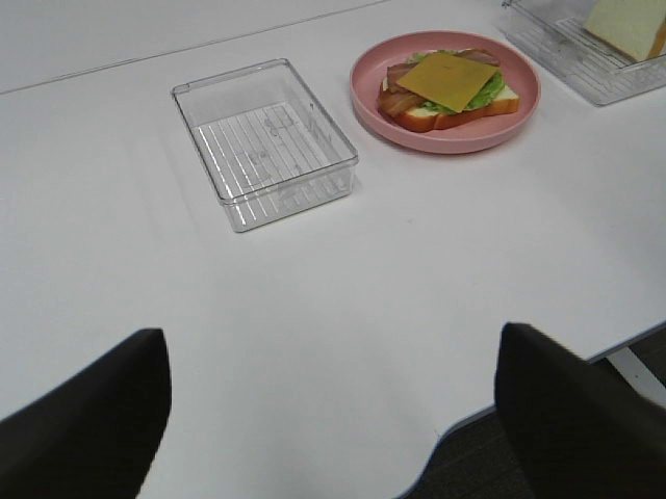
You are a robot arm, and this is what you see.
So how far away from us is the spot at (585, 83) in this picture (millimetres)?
588

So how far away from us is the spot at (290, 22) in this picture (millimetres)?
731

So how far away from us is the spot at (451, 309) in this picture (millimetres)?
416

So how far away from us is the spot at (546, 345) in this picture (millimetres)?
104

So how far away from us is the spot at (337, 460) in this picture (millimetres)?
343

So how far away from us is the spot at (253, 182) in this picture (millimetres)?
519

